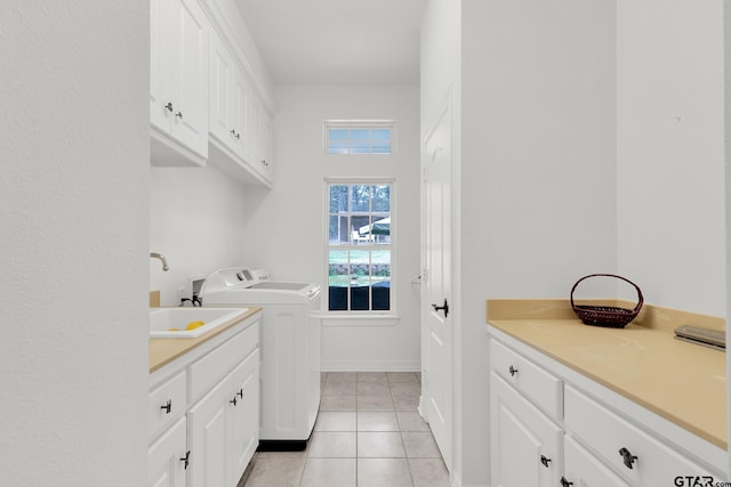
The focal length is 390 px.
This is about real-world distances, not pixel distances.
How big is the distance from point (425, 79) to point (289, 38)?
47.1 inches

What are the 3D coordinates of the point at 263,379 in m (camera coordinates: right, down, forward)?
(-0.63, 0.84, 2.42)

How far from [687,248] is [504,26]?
48.9 inches

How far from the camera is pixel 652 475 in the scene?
0.83m

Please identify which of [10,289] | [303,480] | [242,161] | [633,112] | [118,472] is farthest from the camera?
[242,161]

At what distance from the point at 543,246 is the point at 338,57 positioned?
259cm

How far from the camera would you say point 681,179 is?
1.54 meters

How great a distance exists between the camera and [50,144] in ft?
1.58

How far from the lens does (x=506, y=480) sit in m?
1.59

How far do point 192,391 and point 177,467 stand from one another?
0.23 meters

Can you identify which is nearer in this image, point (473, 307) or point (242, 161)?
point (473, 307)

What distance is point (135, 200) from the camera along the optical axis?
68 centimetres

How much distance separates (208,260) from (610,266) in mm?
2674

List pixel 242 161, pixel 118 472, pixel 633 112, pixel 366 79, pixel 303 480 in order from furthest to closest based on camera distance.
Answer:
pixel 366 79, pixel 242 161, pixel 303 480, pixel 633 112, pixel 118 472

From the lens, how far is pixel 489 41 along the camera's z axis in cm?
183

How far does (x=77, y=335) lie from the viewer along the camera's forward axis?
53 cm

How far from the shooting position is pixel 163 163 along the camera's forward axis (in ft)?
6.70

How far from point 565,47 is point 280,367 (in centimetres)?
233

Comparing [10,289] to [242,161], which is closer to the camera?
[10,289]

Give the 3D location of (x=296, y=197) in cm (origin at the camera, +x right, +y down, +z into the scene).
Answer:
(-72, -47, 405)

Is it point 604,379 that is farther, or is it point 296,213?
point 296,213

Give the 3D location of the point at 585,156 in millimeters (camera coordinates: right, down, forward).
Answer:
(1053, -416, 1870)

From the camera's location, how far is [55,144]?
1.60 ft
